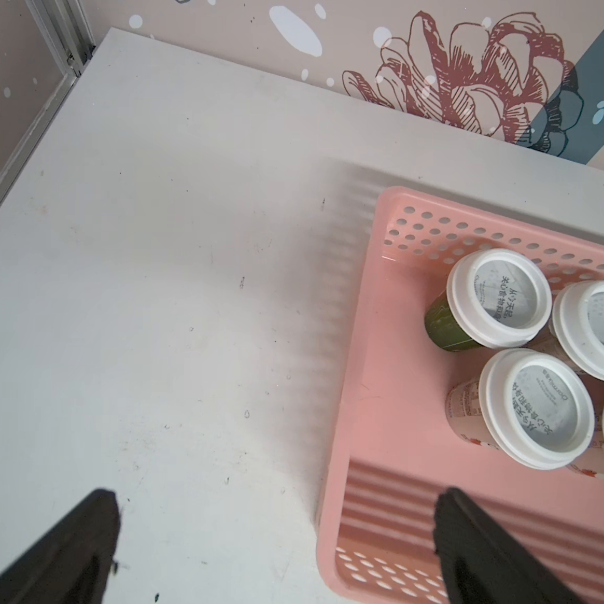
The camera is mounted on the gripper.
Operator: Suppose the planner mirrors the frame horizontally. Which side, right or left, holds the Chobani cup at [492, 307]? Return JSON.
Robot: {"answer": "left"}
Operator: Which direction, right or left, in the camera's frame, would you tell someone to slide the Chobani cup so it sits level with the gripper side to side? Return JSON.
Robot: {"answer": "left"}
